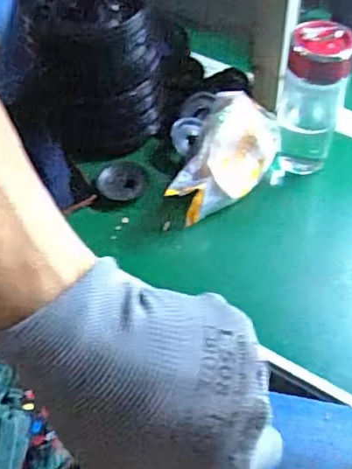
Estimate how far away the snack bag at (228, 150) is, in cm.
68.1
